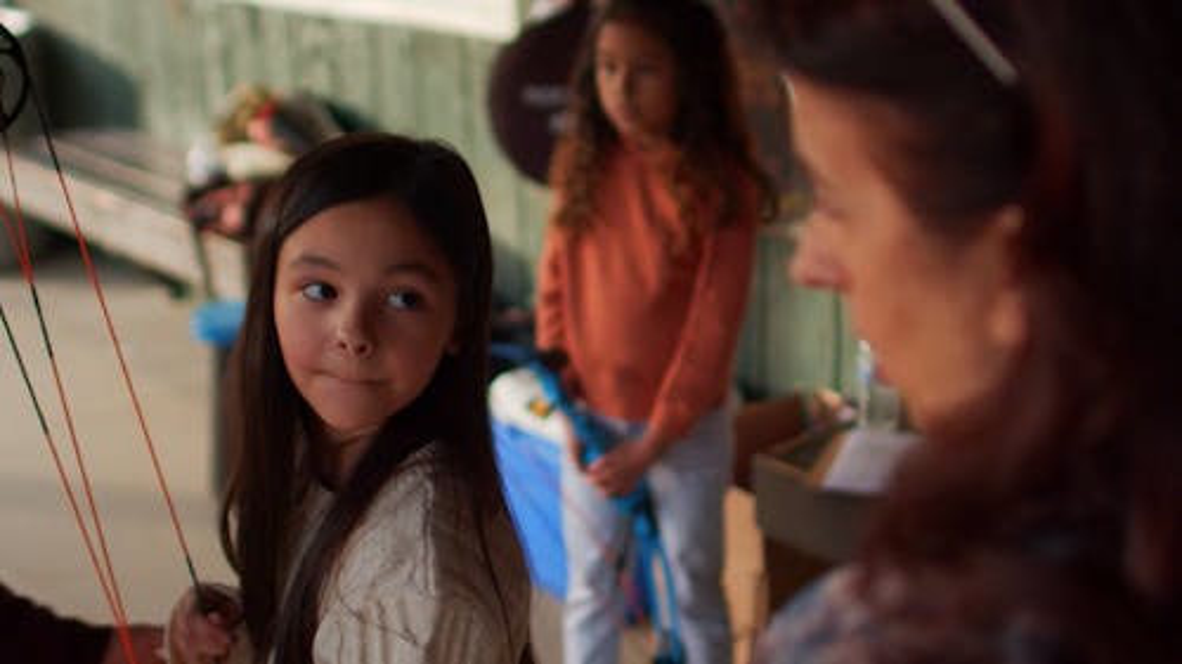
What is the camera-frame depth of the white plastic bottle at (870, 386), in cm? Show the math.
Opposite edges: (866, 342), (871, 426)
Physical size across the view ≈ 16.5 cm
Apparent size = √((871 - 866)² + (426 - 342)²) = 84 px
Focal length ≈ 1440 px
Depth = focal length · physical size / apparent size = 1440 · 16.5 / 84 = 282.9 cm
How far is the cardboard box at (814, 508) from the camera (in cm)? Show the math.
Opposite edges: (753, 472), (869, 519)
Physical size across the view ≈ 21.7 cm
Apparent size = √((869 - 753)² + (519 - 472)²) = 125 px
Depth = focal length · physical size / apparent size = 1440 · 21.7 / 125 = 250.0 cm
